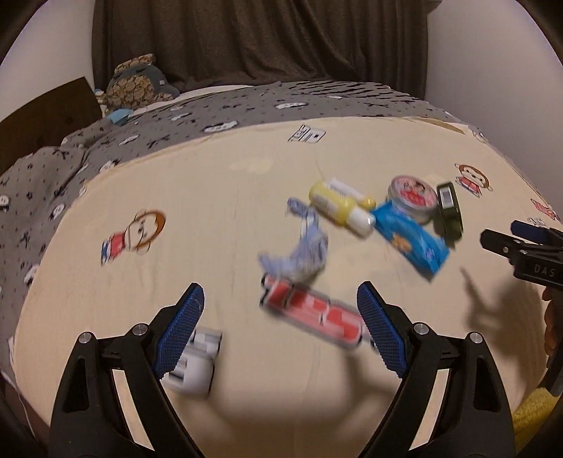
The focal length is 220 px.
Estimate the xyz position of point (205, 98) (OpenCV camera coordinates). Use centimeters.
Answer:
(-38.6, -65.2, 91.2)

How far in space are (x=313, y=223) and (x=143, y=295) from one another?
0.203 meters

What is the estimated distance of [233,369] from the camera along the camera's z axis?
5.36 inches

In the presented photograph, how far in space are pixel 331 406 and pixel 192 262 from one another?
0.622ft

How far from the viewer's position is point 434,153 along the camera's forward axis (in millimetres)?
350

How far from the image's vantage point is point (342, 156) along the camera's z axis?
343mm

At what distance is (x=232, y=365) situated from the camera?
0.139 m

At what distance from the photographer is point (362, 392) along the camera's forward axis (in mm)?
115

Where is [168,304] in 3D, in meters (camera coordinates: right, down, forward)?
(-0.109, 0.075, 0.180)

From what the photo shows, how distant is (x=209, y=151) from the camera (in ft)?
1.312

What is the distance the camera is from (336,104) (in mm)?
573

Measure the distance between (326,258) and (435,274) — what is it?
118 millimetres

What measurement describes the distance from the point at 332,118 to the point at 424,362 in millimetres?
527

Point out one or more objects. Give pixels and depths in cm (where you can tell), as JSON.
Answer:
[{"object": "crumpled blue-white wrapper", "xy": [299, 250]}, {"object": "red-and-white pack", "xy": [313, 314], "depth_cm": 16.7}, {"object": "round tin", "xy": [413, 199], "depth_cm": 22.1}, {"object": "bed", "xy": [218, 211], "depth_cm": 27.0}, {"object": "blue wrapper", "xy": [412, 243], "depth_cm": 18.7}]

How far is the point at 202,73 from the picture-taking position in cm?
113.4

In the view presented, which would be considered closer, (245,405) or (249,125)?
(245,405)

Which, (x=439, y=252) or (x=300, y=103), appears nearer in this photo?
(x=439, y=252)

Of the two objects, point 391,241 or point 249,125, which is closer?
point 391,241
